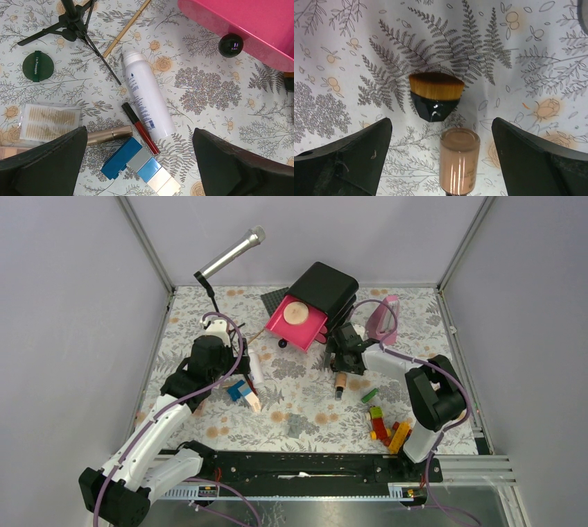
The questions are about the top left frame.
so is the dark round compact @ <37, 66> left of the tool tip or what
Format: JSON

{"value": true}

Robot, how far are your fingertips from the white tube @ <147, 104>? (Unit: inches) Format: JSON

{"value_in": 6.1}

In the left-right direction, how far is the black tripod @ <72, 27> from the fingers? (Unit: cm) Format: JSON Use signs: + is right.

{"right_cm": -10.1}

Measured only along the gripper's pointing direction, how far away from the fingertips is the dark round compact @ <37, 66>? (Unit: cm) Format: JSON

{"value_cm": 18.0}

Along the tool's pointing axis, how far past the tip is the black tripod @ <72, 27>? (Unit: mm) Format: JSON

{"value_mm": 192}

